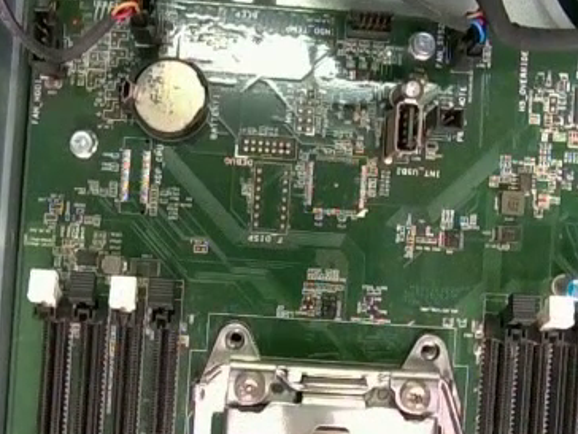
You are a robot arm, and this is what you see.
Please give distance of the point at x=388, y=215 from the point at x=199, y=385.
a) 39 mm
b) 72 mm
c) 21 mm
b)

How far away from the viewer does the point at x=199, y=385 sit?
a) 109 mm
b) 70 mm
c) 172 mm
c)

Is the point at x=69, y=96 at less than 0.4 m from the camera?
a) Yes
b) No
a)

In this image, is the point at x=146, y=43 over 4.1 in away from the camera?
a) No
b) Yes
b)

